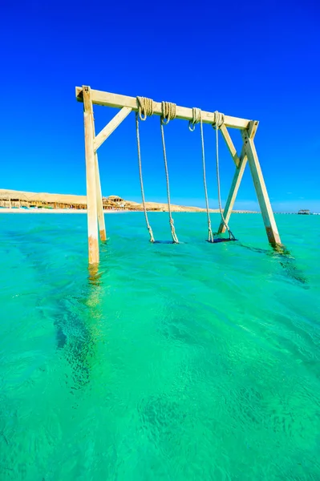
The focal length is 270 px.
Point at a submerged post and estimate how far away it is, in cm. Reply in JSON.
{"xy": [91, 178], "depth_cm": 345.0}
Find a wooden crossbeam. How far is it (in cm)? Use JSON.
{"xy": [157, 107], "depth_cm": 413.1}
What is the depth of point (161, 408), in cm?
147.0
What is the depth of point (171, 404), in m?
1.485
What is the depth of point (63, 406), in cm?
146.5
